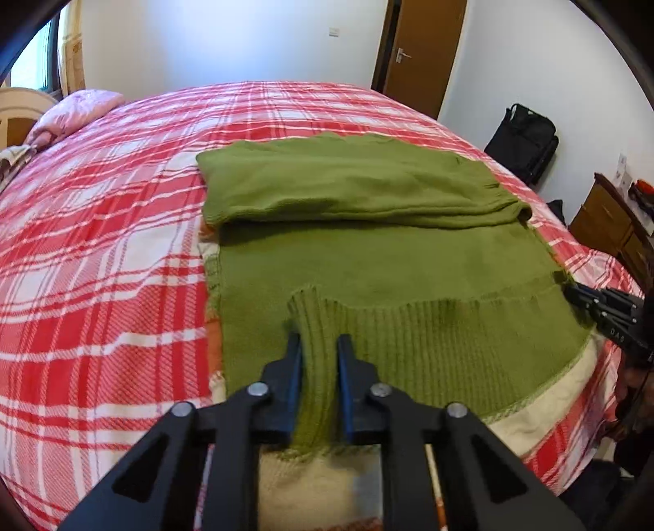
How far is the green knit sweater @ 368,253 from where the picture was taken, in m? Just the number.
0.175
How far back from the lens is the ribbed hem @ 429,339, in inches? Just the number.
5.3
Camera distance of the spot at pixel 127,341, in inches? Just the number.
4.3
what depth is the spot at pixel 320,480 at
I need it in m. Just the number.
0.082
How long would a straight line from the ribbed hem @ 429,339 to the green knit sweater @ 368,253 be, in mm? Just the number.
73
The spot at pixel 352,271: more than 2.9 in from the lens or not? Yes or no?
Yes.
